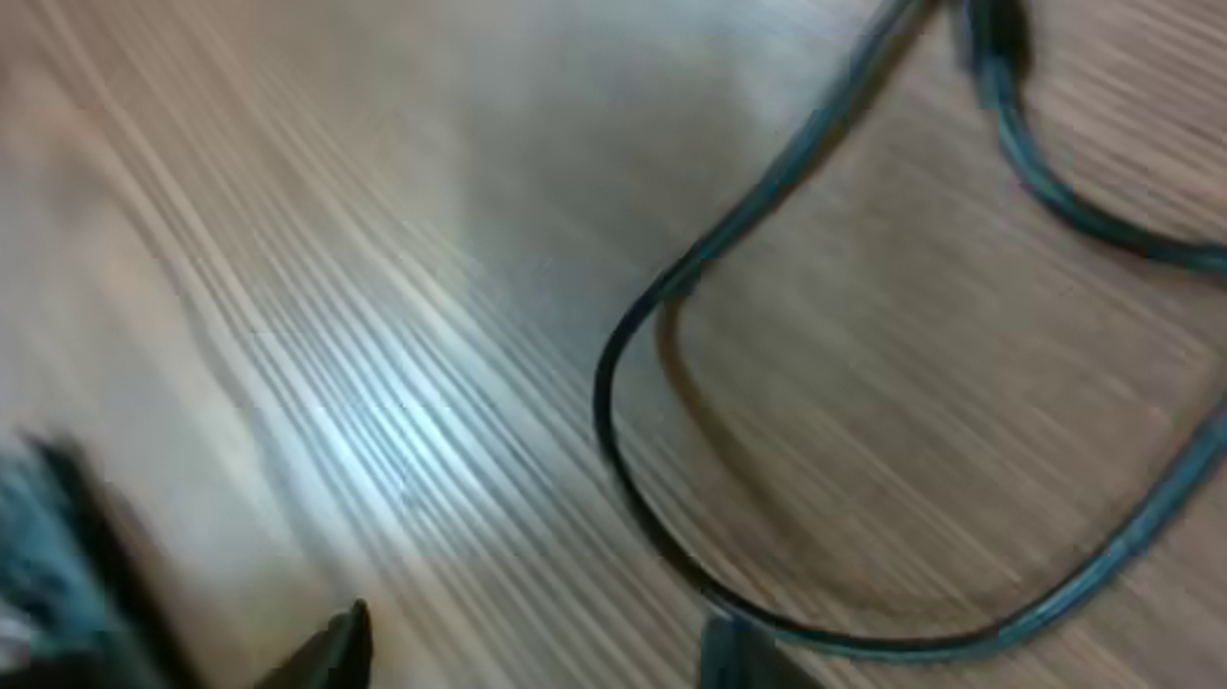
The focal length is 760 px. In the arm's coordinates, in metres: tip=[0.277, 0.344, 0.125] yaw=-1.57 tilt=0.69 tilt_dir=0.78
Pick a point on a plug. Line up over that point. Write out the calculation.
Plug: at (983, 8)
Where the gripper would land: (788, 521)
Gap right in the picture: about 0.049 m
Gap up in the picture: about 0.132 m
Picture right, in the arm's axes = (cos(yaw), sin(yaw)) = (cos(-1.57), sin(-1.57)) = (0.001, -1.000)
Picture up, in the arm's axes = (-sin(yaw), cos(yaw)) = (1.000, 0.001)
Move = gap right * picture right + gap up * picture up = 0.049 * (0.001, -1.000) + 0.132 * (1.000, 0.001) = (0.132, -0.049) m
Goal = tip + move = (0.277, 0.344) + (0.132, -0.049) = (0.409, 0.295) m
Length of the move = sqrt(0.132^2 + (-0.049)^2) = 0.141 m
Lined up before moving (within 0.02 m)? 0.141 >= 0.02, so no
